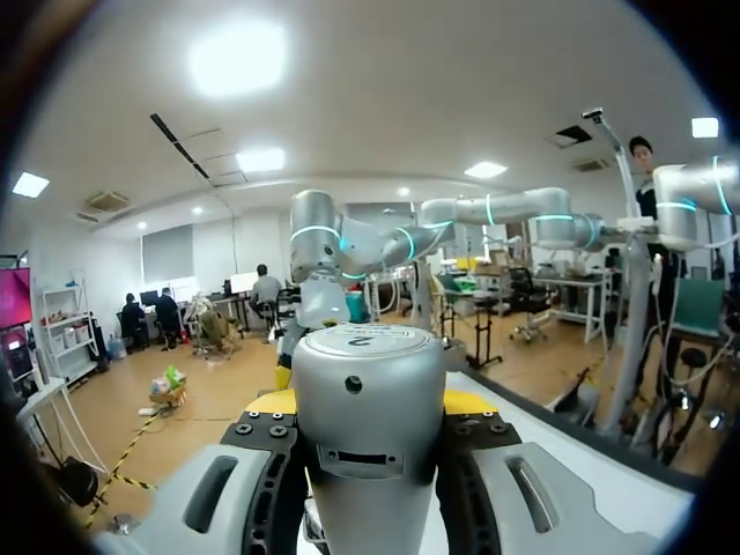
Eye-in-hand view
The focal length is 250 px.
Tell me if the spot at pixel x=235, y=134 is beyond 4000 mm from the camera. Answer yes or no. no
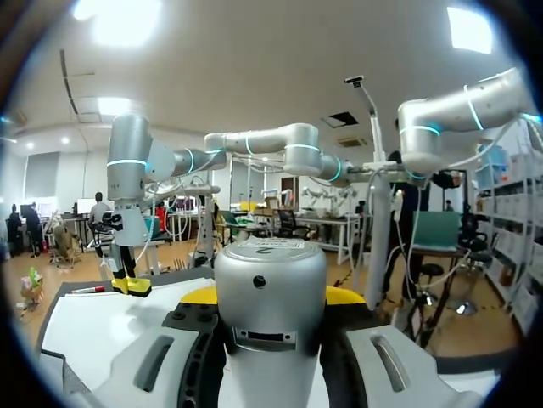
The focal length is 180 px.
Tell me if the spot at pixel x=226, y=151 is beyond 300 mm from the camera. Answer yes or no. yes
